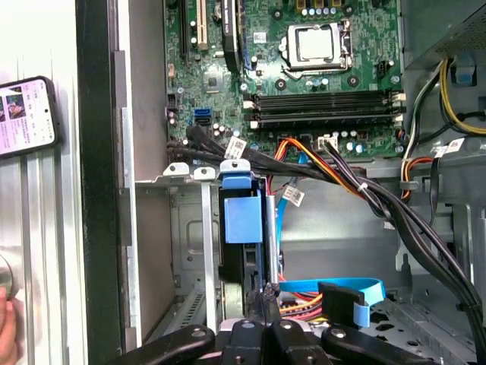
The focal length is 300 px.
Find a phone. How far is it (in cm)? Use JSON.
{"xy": [26, 114], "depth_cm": 32.8}
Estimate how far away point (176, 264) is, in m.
0.327
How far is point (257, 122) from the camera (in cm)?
29.1
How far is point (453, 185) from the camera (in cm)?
23.8
